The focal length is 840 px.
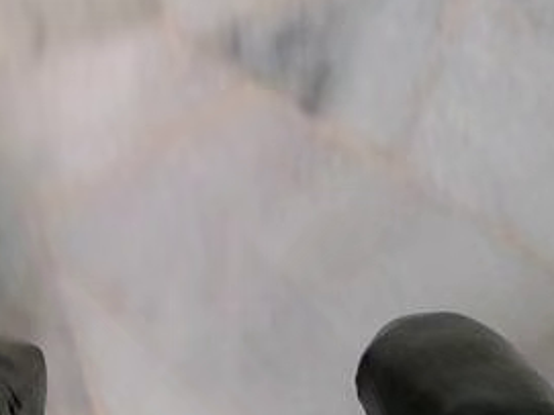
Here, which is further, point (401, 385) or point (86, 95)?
point (86, 95)

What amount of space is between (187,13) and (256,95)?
0.289ft

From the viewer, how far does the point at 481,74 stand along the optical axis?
0.68m

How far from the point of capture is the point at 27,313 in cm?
64.4

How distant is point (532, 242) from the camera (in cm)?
66.6

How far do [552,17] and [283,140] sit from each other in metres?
0.22

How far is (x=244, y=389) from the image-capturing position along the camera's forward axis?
0.64 metres

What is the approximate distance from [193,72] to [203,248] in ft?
0.46

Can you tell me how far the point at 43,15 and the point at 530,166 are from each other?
1.323ft

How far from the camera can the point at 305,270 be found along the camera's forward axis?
0.66 metres

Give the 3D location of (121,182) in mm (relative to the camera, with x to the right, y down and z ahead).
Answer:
(-125, -21, 665)

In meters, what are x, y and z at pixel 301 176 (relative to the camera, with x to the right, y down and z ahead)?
(0.017, -0.024, 0.668)

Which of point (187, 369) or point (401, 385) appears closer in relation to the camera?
point (401, 385)

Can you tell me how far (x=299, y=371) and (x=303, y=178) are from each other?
0.491 ft

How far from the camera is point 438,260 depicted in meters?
0.66

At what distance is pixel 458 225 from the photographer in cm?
66.5

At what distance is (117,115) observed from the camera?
0.68 m

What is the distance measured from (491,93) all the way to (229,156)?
0.670 ft

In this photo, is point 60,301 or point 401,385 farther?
point 60,301

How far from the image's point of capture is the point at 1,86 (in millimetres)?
678

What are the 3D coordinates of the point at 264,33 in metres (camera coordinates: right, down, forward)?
(-0.013, -0.137, 0.686)
